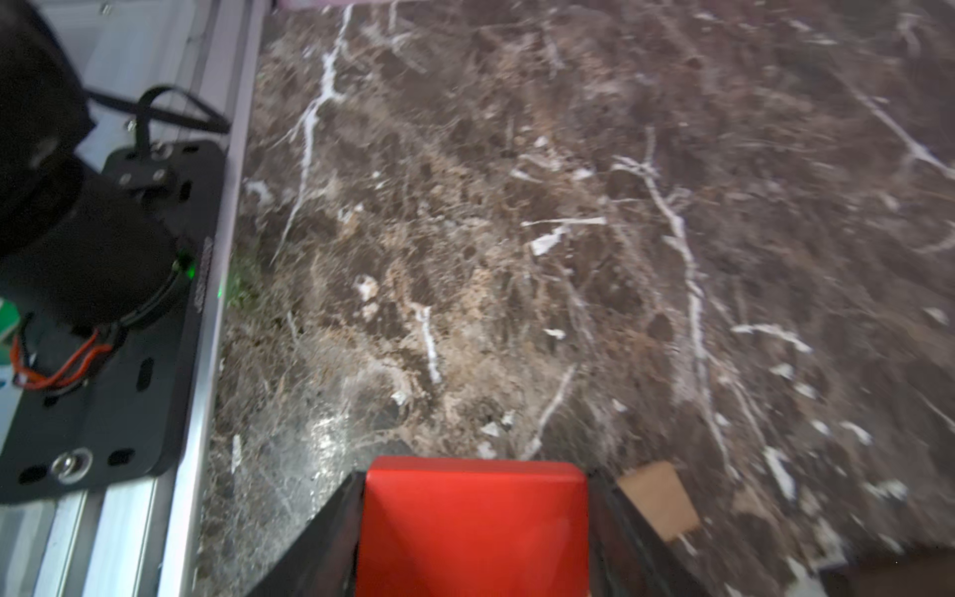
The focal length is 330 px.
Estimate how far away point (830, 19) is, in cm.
33.4
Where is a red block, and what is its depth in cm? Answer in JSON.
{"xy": [469, 527], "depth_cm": 7.9}
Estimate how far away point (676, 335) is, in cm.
19.1
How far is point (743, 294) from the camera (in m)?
0.203
